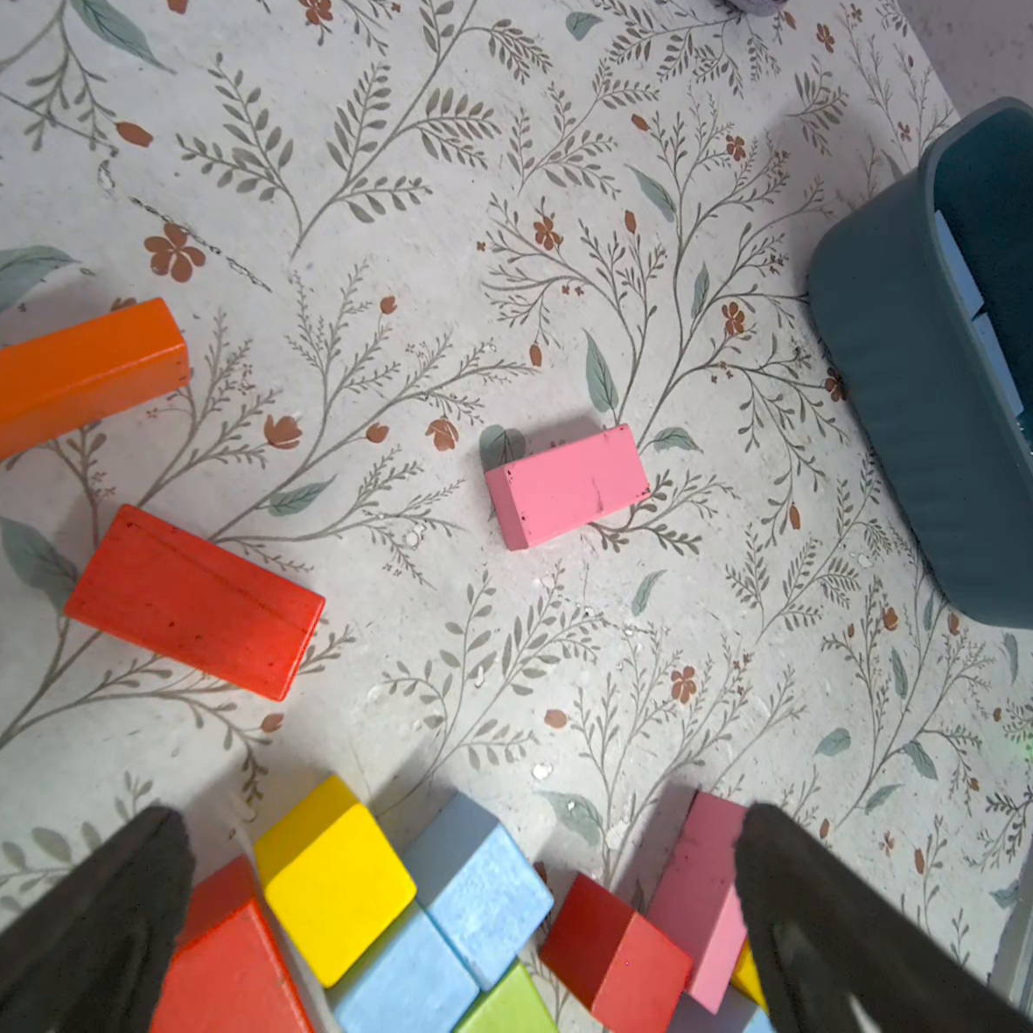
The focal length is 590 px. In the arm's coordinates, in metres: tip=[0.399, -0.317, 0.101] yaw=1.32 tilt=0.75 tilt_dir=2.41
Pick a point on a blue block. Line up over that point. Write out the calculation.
Blue block: pixel (408, 987)
Where the gripper would land: (350, 728)
Error right in the picture ≈ 0.012 m
Error up in the picture ≈ -0.058 m
Picture right, in the arm's axes = (cos(yaw), sin(yaw)) = (cos(1.32), sin(1.32)) = (0.248, 0.969)
Picture up, in the arm's axes = (-sin(yaw), cos(yaw)) = (-0.969, 0.248)
Move = error right × picture right + error up × picture up = 0.012 × (0.248, 0.969) + (-0.058) × (-0.969, 0.248) = (0.059, -0.003) m
New position = tip + move = (0.399, -0.317) + (0.059, -0.003) = (0.458, -0.320) m
Length of the move = √(0.059² + (-0.003)²) = 0.059 m
Lined up before the move (within 0.02 m)? 0.059 ≥ 0.02, so no
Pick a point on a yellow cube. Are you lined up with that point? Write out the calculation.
Yellow cube: pixel (338, 885)
Where the gripper would land: (350, 728)
Error right in the picture ≈ -0.007 m
Error up in the picture ≈ -0.032 m
Picture right, in the arm's axes = (cos(yaw), sin(yaw)) = (cos(1.32), sin(1.32)) = (0.248, 0.969)
Picture up, in the arm's axes = (-sin(yaw), cos(yaw)) = (-0.969, 0.248)
Move = error right × picture right + error up × picture up = -0.007 × (0.248, 0.969) + (-0.032) × (-0.969, 0.248) = (0.029, -0.015) m
New position = tip + move = (0.399, -0.317) + (0.029, -0.015) = (0.428, -0.332) m
Length of the move = √(0.029² + (-0.015)²) = 0.033 m
Lined up (within 0.02 m)? 0.033 ≥ 0.02, so no
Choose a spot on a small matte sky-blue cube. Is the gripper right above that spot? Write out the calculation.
Small matte sky-blue cube: pixel (484, 896)
Where the gripper would land: (350, 728)
Error right in the picture ≈ 0.034 m
Error up in the picture ≈ -0.041 m
Picture right, in the arm's axes = (cos(yaw), sin(yaw)) = (cos(1.32), sin(1.32)) = (0.248, 0.969)
Picture up, in the arm's axes = (-sin(yaw), cos(yaw)) = (-0.969, 0.248)
Move = error right × picture right + error up × picture up = 0.034 × (0.248, 0.969) + (-0.041) × (-0.969, 0.248) = (0.048, 0.023) m
New position = tip + move = (0.399, -0.317) + (0.048, 0.023) = (0.447, -0.294) m
Length of the move = √(0.048² + 0.023²) = 0.053 m
Lined up (within 0.02 m)? 0.053 ≥ 0.02, so no
